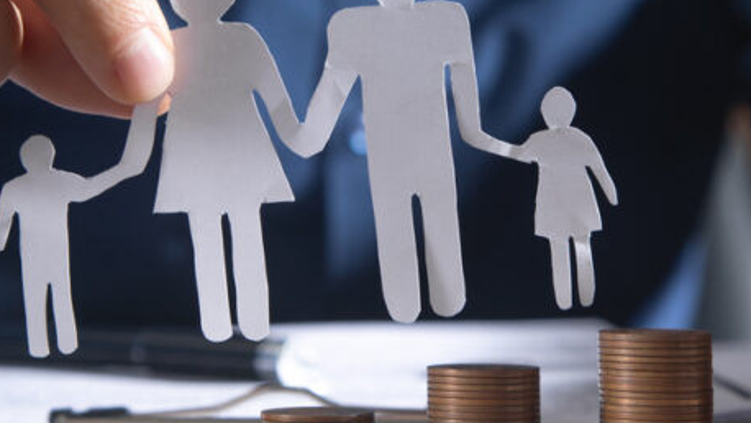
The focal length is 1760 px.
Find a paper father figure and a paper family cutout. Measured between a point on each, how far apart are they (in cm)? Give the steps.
Paper father figure: pixel (404, 120), depth: about 30.6 cm
Paper family cutout: pixel (253, 171), depth: about 30.7 cm
Offset across the image: about 2.8 cm
Depth offset = 30.7 - 30.6 = 0.1 cm
Total distance = sqrt(offset across the image^2 + depth offset^2) = sqrt(2.8^2 + 0.1^2) = 2.8 cm
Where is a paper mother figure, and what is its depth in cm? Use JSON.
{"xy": [217, 145], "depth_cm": 30.7}
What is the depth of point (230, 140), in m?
0.306
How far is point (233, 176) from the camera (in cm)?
30.8
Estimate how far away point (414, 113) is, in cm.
30.6
